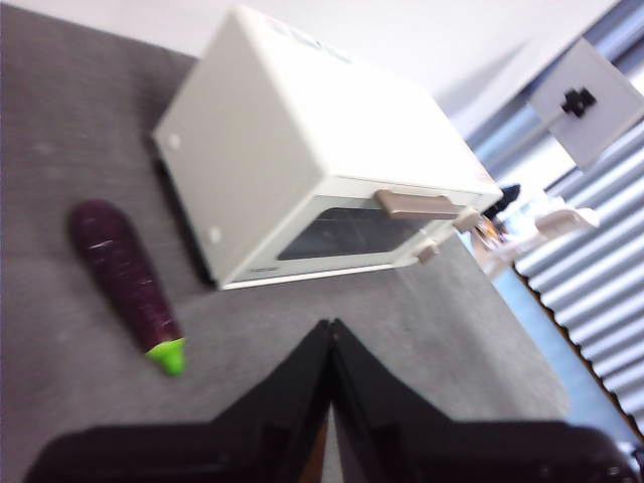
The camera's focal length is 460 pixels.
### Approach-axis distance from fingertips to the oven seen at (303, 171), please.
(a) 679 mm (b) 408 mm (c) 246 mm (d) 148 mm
(c)

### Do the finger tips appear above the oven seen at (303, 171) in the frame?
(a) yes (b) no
(b)

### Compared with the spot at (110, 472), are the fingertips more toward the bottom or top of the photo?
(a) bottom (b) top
(b)

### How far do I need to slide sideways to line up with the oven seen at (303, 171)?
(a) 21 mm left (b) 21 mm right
(a)

